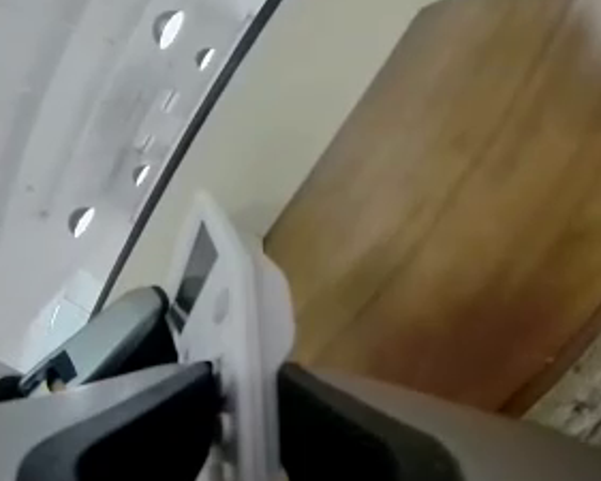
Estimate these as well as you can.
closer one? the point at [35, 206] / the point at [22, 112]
The point at [22, 112].
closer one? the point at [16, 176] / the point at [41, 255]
The point at [16, 176].
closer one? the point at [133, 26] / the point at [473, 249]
The point at [473, 249].
